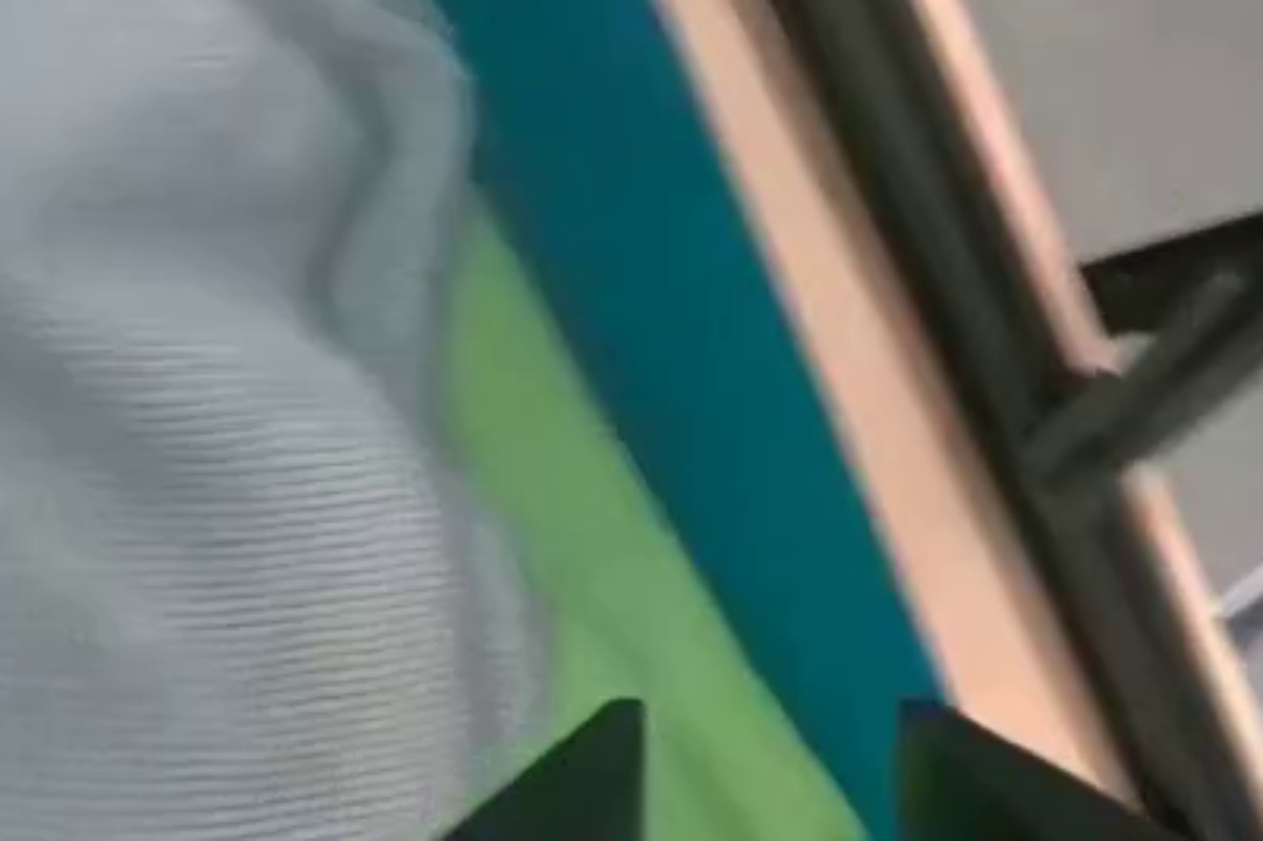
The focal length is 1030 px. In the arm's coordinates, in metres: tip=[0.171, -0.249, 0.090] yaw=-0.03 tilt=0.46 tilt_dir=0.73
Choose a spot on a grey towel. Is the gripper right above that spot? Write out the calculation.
Grey towel: pixel (96, 622)
Going straight down, the gripper lands at: (569, 635)
Error right in the picture ≈ -0.077 m
Error up in the picture ≈ 0.006 m
Picture right, in the arm's axes = (cos(yaw), sin(yaw)) = (cos(-0.03), sin(-0.03)) = (1.000, -0.030)
Picture up, in the arm's axes = (-sin(yaw), cos(yaw)) = (0.030, 1.000)
Move = error right · picture right + error up · picture up = -0.077 · (1.000, -0.030) + 0.006 · (0.030, 1.000) = (-0.077, 0.008) m
New position = tip + move = (0.171, -0.249) + (-0.077, 0.008) = (0.094, -0.241) m
Distance to move = √((-0.077)² + 0.008²) = 0.077 m
Lined up (within 0.02 m)? 0.077 ≥ 0.02, so no
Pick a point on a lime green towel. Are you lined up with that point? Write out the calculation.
Lime green towel: pixel (754, 836)
Going straight down, the gripper lands at: (569, 635)
Error right in the picture ≈ 0.037 m
Error up in the picture ≈ -0.041 m
Picture right, in the arm's axes = (cos(yaw), sin(yaw)) = (cos(-0.03), sin(-0.03)) = (1.000, -0.030)
Picture up, in the arm's axes = (-sin(yaw), cos(yaw)) = (0.030, 1.000)
Move = error right · picture right + error up · picture up = 0.037 · (1.000, -0.030) + (-0.041) · (0.030, 1.000) = (0.036, -0.042) m
New position = tip + move = (0.171, -0.249) + (0.036, -0.042) = (0.207, -0.291) m
Distance to move = √(0.036² + (-0.042)²) = 0.055 m
Lined up (within 0.02 m)? 0.055 ≥ 0.02, so no
